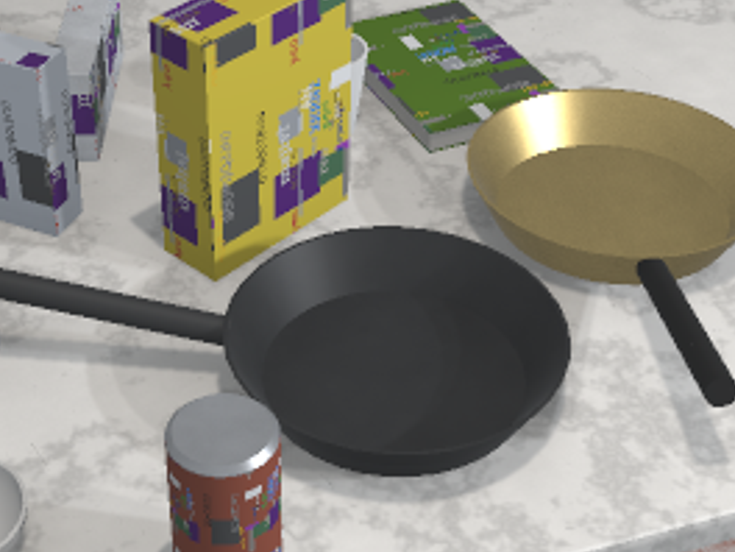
(1) Let me know the depth of the spot at [327, 210]. No need to be exact. Tell me briefly.
Solution: Roughly 47 inches.
(2) Let me know the depth of the box at [93, 57]. No need to be exact. Tell me briefly.
Solution: Roughly 48 inches.
(3) Let me know the depth of the can at [224, 500]. No need to be exact. Tell me briefly.
Solution: Roughly 32 inches.
